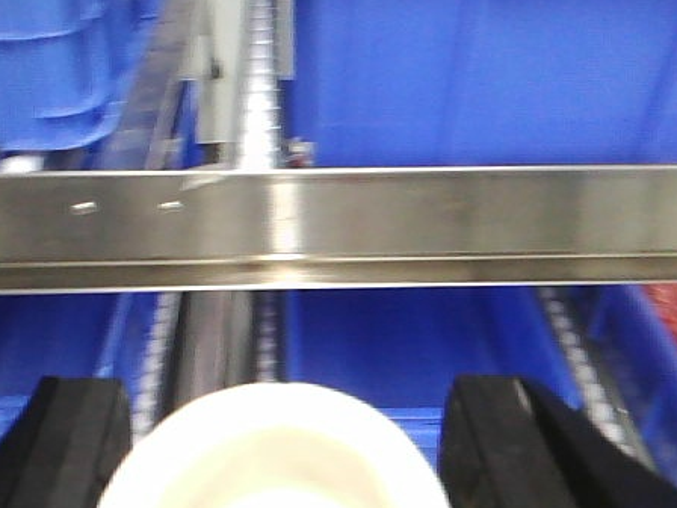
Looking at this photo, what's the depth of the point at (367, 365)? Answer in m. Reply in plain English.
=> The range from the camera to the point at (367, 365) is 1.024 metres.
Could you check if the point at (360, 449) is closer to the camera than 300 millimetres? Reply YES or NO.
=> YES.
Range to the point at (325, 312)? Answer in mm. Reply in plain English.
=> Seen from the camera, the point at (325, 312) lies at a depth of 1069 millimetres.
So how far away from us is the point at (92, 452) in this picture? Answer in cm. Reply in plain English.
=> The camera sees the point at (92, 452) at a depth of 9.6 centimetres.
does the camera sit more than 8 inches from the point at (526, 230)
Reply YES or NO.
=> YES.
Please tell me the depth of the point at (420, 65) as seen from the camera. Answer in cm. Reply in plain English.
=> The camera is separated from the point at (420, 65) by 45.9 centimetres.
